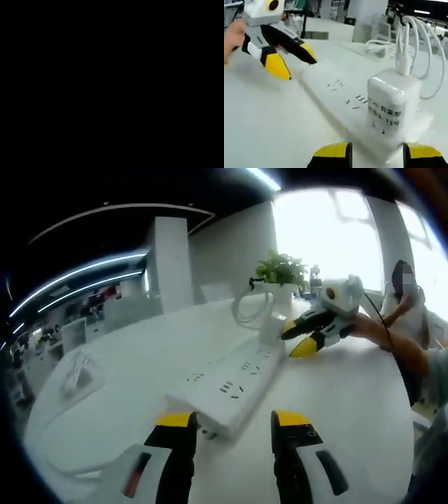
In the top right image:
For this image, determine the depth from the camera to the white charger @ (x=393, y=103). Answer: It's roughly 4.0 in from the lens.
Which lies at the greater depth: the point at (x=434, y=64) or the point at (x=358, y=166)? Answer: Farther: the point at (x=434, y=64)
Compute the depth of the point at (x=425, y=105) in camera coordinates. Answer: It's about 9.0 in away.
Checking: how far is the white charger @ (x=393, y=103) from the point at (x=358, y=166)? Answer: They're about 2.8 in apart.
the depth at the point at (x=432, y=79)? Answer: I'd estimate 14.5 in.
